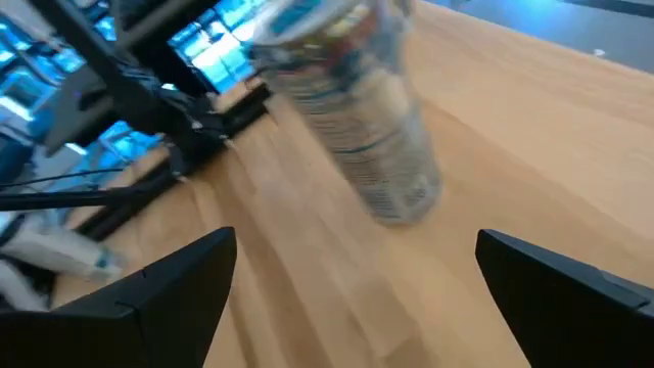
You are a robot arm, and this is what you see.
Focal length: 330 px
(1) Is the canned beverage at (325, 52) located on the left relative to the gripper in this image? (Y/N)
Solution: Y
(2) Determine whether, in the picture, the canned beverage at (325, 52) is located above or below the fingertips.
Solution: above
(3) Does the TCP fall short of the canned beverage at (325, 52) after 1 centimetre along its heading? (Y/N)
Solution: Y
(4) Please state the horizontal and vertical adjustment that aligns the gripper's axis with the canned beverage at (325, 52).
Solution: left: 1.3 cm; up: 5.8 cm
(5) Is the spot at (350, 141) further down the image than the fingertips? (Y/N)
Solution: N
